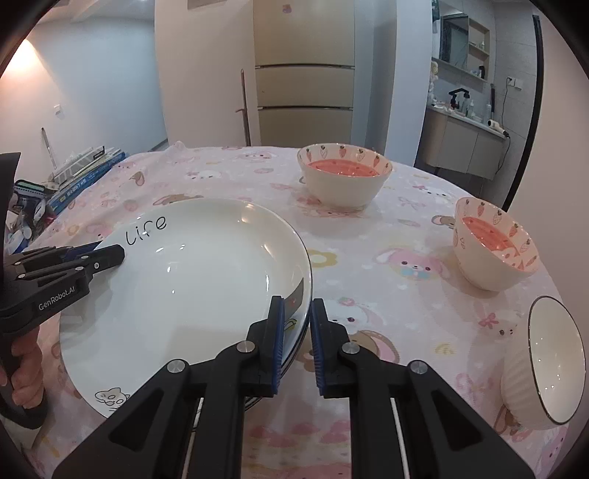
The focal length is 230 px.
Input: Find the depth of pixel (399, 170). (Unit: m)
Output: about 0.40 m
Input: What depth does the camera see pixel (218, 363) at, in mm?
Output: about 67 mm
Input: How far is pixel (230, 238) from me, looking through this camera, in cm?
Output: about 20 cm
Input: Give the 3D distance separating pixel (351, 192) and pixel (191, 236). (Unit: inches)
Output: about 7 in
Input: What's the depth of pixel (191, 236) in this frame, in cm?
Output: about 21 cm
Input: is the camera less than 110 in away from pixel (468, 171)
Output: yes
